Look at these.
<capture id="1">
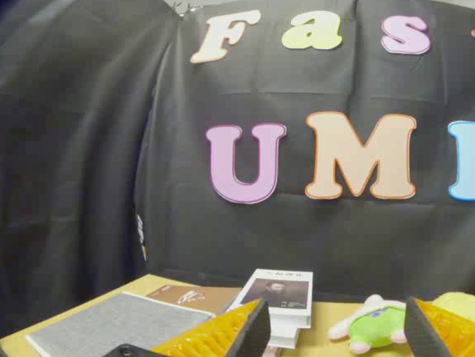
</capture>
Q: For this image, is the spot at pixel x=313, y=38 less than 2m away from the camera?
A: yes
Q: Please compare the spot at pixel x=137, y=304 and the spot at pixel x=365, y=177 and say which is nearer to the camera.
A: the spot at pixel x=137, y=304
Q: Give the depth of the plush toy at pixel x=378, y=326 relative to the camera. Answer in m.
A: 0.395m
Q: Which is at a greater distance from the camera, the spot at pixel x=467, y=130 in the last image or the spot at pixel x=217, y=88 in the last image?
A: the spot at pixel x=217, y=88 in the last image
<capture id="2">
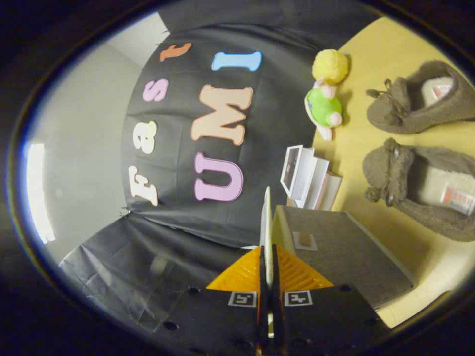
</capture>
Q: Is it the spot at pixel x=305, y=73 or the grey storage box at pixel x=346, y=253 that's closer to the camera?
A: the grey storage box at pixel x=346, y=253
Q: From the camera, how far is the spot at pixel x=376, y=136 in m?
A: 0.226m
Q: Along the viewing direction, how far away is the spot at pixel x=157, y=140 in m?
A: 0.944m
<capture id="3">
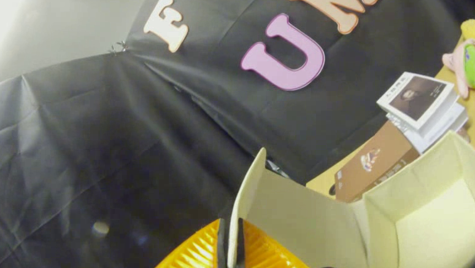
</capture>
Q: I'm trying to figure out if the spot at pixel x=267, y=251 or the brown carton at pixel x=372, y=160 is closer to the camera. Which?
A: the spot at pixel x=267, y=251
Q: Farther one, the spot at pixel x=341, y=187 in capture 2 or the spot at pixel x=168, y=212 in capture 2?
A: the spot at pixel x=168, y=212 in capture 2
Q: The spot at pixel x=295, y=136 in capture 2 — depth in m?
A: 0.756m
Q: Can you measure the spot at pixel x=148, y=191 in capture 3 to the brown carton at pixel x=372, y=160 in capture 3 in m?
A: 0.750m
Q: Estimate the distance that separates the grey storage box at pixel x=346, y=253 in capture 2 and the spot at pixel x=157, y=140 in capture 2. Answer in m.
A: 1.102m
